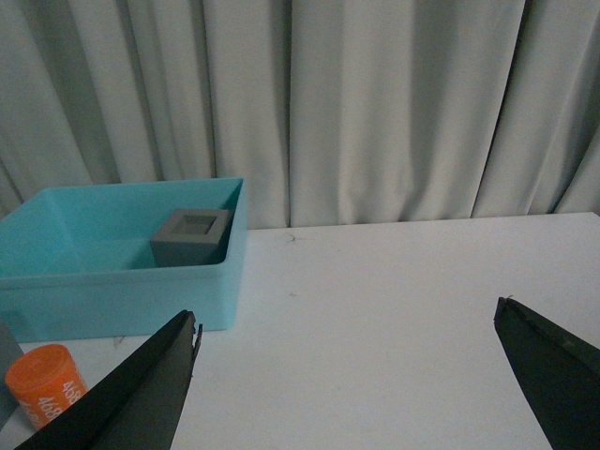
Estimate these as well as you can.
remaining end effector advance to the box near (192, 235) (centimetres)?
Answer:
About 33.4 cm
Which vertical way does the arm shift, in its camera's picture, to aim straight at the orange cylinder near (42, 384)?
Answer:
Down
how far is the orange cylinder near (42, 384) in front of gripper along the direction its pointing
(Unit: centimetres)
Answer:
About 12.0 cm
